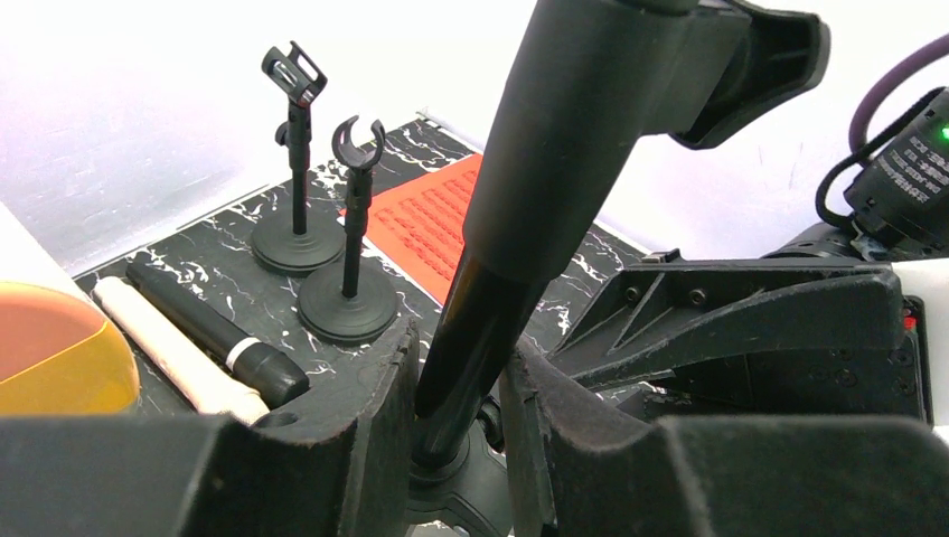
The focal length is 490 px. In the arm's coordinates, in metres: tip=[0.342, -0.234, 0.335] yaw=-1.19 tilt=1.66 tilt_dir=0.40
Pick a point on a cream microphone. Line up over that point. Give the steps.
Cream microphone: pixel (168, 352)
Spot straight below the gripper: below the image
Gap right in the image ≈ -0.194 m
Gap up in the image ≈ 0.161 m
Image right, in the arm's axes = (cos(yaw), sin(yaw)) = (cos(-1.19), sin(-1.19)) = (0.372, -0.928)
Image up, in the arm's axes = (-sin(yaw), cos(yaw)) = (0.928, 0.372)
Move = gap right × image right + gap up × image up = -0.194 × (0.372, -0.928) + 0.161 × (0.928, 0.372) = (0.077, 0.240) m
Target = tip + move = (0.342, -0.234) + (0.077, 0.240) = (0.419, 0.006) m
Distance to move = √(0.077² + 0.240²) = 0.252 m
Lined up to begin with (within 0.02 m)? 0.252 ≥ 0.02, so no
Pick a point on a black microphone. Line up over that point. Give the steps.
Black microphone: pixel (213, 336)
Spot straight below the gripper: below the image
Gap right in the image ≈ -0.163 m
Gap up in the image ≈ 0.184 m
Image right, in the arm's axes = (cos(yaw), sin(yaw)) = (cos(-1.19), sin(-1.19)) = (0.372, -0.928)
Image up, in the arm's axes = (-sin(yaw), cos(yaw)) = (0.928, 0.372)
Move = gap right × image right + gap up × image up = -0.163 × (0.372, -0.928) + 0.184 × (0.928, 0.372) = (0.110, 0.220) m
Target = tip + move = (0.342, -0.234) + (0.110, 0.220) = (0.452, -0.014) m
Distance to move = √(0.110² + 0.220²) = 0.246 m
Lined up to begin with (within 0.02 m)? 0.246 ≥ 0.02, so no
